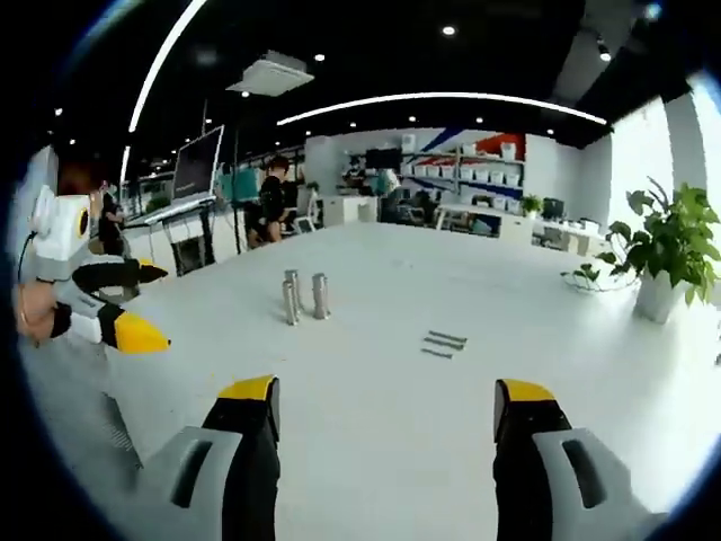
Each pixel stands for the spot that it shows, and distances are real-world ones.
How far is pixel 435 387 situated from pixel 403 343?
0.260 feet

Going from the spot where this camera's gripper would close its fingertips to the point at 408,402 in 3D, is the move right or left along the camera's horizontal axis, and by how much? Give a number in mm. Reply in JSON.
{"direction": "right", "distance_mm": 26}

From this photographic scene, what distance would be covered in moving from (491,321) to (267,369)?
0.977 ft

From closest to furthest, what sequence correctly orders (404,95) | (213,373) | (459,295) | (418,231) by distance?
(213,373), (459,295), (418,231), (404,95)

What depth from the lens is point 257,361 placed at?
0.249 meters

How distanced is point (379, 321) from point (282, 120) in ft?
16.158

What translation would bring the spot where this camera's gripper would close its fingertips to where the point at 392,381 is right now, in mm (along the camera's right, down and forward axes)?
(14, 45, 96)

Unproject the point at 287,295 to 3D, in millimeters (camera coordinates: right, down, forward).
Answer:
(-123, 30, 322)

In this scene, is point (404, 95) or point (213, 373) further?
point (404, 95)

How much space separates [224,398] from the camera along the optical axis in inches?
4.02

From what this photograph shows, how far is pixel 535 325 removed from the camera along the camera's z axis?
28.2 centimetres

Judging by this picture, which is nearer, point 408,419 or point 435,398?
point 408,419

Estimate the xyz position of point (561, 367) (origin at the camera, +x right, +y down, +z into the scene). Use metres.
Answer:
(0.214, 0.106, 0.195)

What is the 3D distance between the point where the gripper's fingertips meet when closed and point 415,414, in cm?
8.7

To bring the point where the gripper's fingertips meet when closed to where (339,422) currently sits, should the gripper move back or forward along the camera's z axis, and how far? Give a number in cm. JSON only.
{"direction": "forward", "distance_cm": 5.0}

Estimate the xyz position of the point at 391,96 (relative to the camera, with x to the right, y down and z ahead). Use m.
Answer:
(0.301, -3.218, 3.424)

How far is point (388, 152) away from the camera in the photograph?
12.956 ft

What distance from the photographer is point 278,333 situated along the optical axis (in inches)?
12.12

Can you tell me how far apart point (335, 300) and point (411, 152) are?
4582 millimetres

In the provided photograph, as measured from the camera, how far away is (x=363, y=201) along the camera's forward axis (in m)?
3.984

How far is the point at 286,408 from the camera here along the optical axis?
18.7 centimetres

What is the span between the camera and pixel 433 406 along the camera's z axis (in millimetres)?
187

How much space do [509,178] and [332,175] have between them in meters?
3.728

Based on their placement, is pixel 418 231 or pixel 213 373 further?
pixel 418 231

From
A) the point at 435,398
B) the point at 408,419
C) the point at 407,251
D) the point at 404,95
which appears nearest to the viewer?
the point at 408,419

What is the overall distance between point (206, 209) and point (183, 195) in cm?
16.7

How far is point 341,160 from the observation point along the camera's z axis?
15.958ft
